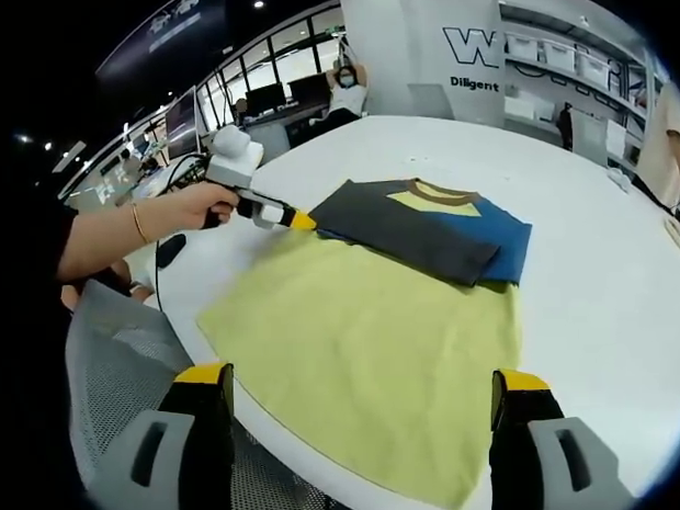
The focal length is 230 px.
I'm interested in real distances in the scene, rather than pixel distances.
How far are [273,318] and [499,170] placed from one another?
55.3 cm

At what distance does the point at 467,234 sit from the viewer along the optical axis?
0.28 metres

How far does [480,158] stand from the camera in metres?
0.48

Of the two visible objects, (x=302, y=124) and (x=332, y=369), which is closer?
(x=332, y=369)

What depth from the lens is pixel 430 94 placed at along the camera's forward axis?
5.087 ft

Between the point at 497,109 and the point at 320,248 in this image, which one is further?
the point at 497,109

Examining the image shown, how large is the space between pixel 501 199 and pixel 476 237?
15.4 cm

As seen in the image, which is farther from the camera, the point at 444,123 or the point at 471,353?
the point at 444,123

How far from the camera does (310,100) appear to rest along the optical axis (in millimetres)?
2582

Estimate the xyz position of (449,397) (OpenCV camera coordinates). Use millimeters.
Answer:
(91, 122, 154)

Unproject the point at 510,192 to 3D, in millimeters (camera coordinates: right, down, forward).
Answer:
(331, -128, 352)

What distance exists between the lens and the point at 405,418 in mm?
151

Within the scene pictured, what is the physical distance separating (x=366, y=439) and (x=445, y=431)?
0.217 ft

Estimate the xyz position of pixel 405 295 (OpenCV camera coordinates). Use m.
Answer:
(0.071, 0.044, 0.242)

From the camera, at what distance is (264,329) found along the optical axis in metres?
0.25

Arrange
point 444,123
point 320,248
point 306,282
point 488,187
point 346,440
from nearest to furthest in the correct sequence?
point 346,440 < point 306,282 < point 320,248 < point 488,187 < point 444,123

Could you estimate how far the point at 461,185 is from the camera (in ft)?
1.28

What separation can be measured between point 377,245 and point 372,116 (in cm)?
102.3

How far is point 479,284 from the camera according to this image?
0.748 feet

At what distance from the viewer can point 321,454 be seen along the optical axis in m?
0.14

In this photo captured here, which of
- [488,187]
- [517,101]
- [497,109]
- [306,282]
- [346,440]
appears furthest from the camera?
[497,109]

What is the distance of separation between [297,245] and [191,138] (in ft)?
1.90

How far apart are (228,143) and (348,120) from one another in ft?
6.58
